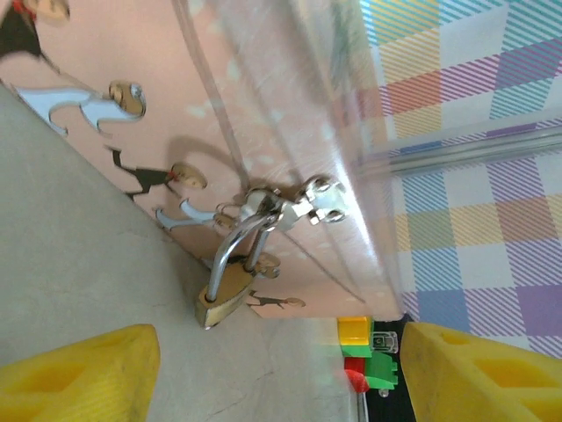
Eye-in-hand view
Find the distance between the surface at <484, 88> and the camera. Tell me briefly.
607 mm from the camera.

Identify whichever of the surface at <483, 375> and the surface at <119, 308> lies farther from the camera. Tell me briefly.
That would be the surface at <119, 308>.

If I'm looking through this camera, how far away is the surface at <183, 269>? Tell me briefly.
Roughly 158 mm from the viewpoint.

Depth check: which is nearer the camera, the surface at <128, 323> or the surface at <426, 214>? Tell me briefly.
Going with the surface at <128, 323>.

distance camera the surface at <286, 126>
Tell me briefly.
Its depth is about 91 mm.

